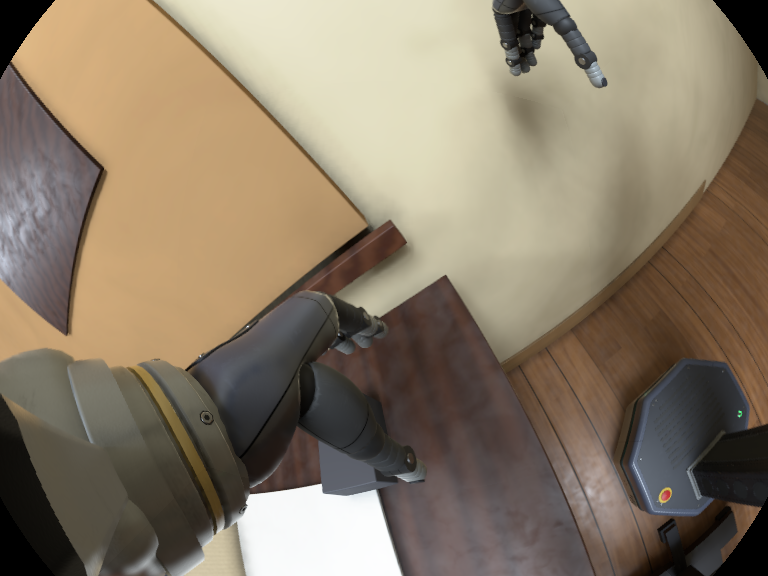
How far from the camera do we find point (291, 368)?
0.279 ft

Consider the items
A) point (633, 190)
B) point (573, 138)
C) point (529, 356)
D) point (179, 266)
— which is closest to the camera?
point (179, 266)

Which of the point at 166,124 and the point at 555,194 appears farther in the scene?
the point at 555,194

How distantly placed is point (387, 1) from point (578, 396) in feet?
4.015

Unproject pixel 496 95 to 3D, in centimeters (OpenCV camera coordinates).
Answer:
(16.5, -28.3, 29.0)

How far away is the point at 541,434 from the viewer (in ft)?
2.557

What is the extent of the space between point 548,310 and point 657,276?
718mm

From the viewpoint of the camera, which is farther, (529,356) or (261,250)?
(529,356)

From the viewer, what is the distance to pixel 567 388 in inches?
32.02

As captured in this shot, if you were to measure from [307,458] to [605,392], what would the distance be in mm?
1045

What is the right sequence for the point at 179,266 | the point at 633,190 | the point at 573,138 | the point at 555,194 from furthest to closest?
the point at 633,190 → the point at 555,194 → the point at 573,138 → the point at 179,266

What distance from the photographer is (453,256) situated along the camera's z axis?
487 mm

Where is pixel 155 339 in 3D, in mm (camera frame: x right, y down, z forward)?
(-472, 106, 393)

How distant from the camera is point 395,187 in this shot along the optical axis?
36.6cm

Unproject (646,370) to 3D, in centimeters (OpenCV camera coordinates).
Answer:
(102.8, 32.3, 62.7)

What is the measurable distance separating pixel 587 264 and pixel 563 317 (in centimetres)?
27.0

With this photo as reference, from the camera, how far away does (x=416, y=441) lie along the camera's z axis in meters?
0.311

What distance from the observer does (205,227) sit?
11.61 inches

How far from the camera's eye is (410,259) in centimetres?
46.6

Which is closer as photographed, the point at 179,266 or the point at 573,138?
the point at 179,266

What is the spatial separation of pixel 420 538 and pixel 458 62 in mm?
620

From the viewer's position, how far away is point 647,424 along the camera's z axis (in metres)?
0.410

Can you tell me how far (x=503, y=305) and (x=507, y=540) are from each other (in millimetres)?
561
